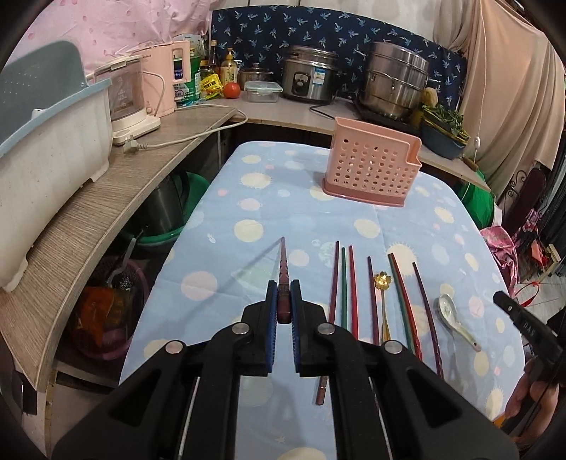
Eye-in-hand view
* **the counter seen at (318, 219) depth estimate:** 37.2 centimetres
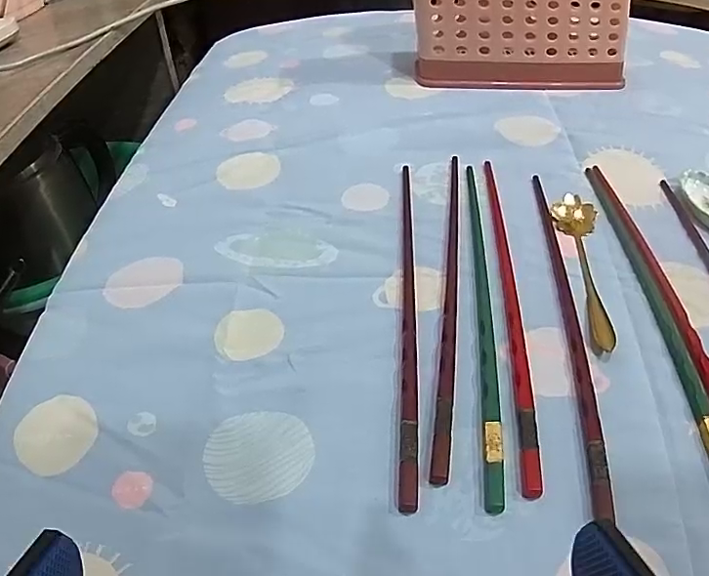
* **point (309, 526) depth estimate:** 21.9 centimetres
